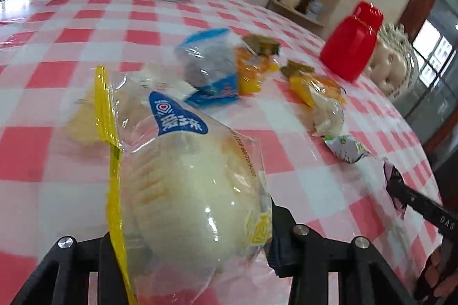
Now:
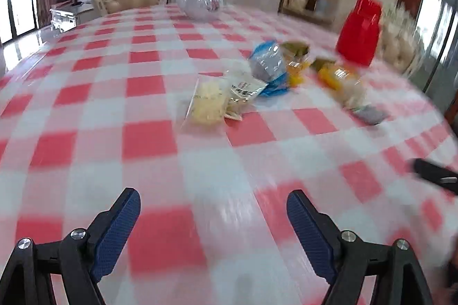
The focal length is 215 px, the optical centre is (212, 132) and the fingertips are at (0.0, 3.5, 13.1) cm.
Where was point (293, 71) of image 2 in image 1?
[249, 75]
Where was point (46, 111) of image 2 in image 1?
out of view
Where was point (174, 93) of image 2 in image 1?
[76, 88]
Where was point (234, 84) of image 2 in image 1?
[148, 85]
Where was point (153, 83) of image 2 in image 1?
[62, 71]
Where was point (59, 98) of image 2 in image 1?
out of view
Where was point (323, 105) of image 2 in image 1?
[282, 128]
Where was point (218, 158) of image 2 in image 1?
[82, 196]
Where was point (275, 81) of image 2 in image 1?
[211, 86]
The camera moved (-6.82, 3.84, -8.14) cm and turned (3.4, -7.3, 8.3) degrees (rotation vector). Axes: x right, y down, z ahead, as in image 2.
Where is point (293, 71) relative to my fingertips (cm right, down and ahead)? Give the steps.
Same point in image 1: (249, 75)
Lens distortion: too large to triangulate
Depth by eye ≈ 31.9 cm
Right of the camera ≈ 13.1 cm
Down from the camera ≈ -9.9 cm
From the fingertips = (right, down, depth) - fingertips = (13.1, -9.9, 31.9) - (0.0, 3.5, 13.1) = (13.1, -13.4, 18.8) cm
Between the fingers? no
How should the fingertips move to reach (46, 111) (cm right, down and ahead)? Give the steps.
Same point in image 1: out of view, so can't triangulate
Depth by eye ≈ 22.8 cm
Right of the camera ≈ -22.9 cm
Down from the camera ≈ -2.9 cm
From the fingertips = (right, down, depth) - fingertips = (-22.9, -2.9, 22.8) - (0.0, 3.5, 13.1) = (-22.9, -6.4, 9.7) cm
Between the fingers? no
